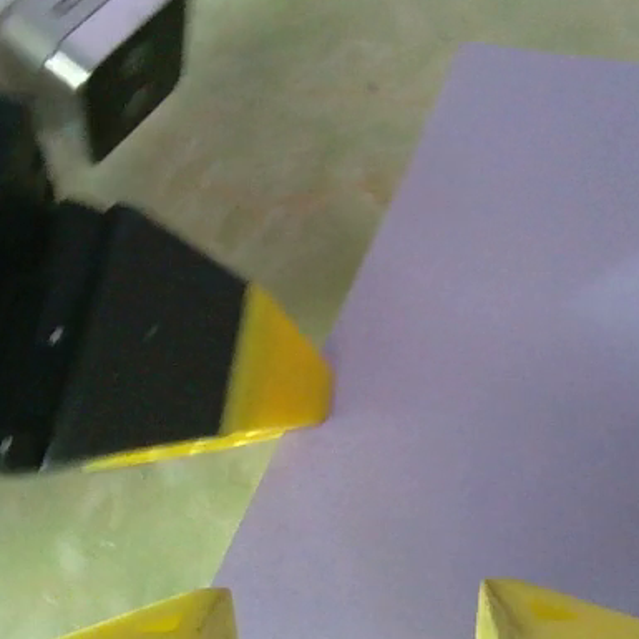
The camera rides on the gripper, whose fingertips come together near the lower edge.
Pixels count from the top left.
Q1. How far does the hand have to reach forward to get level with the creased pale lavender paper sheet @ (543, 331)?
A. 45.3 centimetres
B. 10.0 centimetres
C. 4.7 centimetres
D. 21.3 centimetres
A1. B

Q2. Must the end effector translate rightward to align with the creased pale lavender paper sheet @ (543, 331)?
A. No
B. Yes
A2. B

